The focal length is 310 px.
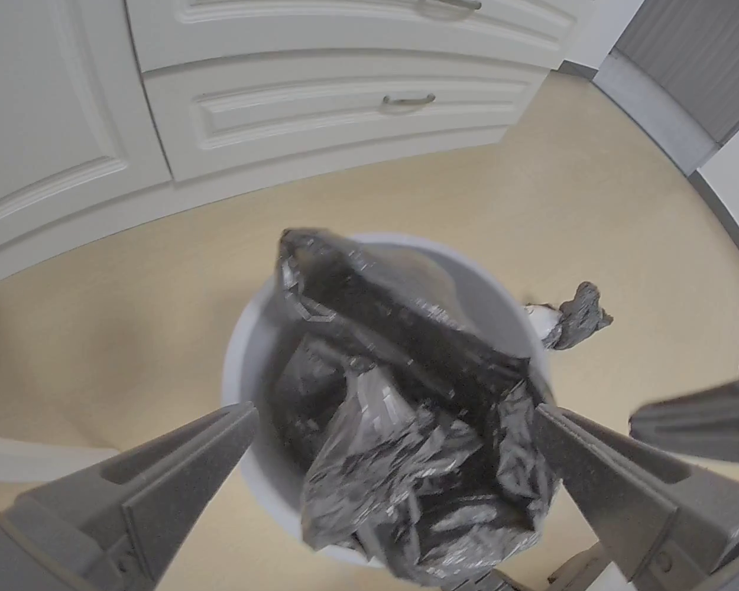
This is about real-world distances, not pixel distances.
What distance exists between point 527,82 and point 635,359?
2.235ft

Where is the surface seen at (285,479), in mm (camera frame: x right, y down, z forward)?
(-53, 115, 175)

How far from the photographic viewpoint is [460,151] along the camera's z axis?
706 millimetres

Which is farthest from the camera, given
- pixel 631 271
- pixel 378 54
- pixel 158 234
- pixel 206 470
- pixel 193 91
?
pixel 631 271

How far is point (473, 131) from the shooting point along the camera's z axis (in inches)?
25.81

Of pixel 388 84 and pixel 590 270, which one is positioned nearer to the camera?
pixel 388 84

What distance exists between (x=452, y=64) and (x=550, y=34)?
9.64 inches

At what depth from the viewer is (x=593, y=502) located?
0.198 feet

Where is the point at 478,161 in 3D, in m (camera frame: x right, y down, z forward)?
(0.277, -0.340, 0.704)

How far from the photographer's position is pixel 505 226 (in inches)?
24.40

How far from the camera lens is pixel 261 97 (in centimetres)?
35.0

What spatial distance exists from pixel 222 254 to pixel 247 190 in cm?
13.2

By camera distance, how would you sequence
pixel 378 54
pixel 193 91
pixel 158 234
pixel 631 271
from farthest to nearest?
pixel 631 271, pixel 158 234, pixel 378 54, pixel 193 91

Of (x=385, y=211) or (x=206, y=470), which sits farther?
(x=385, y=211)

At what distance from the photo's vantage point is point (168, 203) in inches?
17.20

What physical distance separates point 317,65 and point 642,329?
877 millimetres

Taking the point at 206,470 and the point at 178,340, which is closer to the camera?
the point at 206,470

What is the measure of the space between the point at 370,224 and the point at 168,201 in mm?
350

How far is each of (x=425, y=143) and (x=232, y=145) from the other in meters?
0.414

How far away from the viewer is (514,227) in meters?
0.623

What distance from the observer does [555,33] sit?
41.1 centimetres

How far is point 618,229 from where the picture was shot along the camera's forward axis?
0.739 metres

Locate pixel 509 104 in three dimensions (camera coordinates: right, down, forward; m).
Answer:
(0.330, -0.449, 0.596)
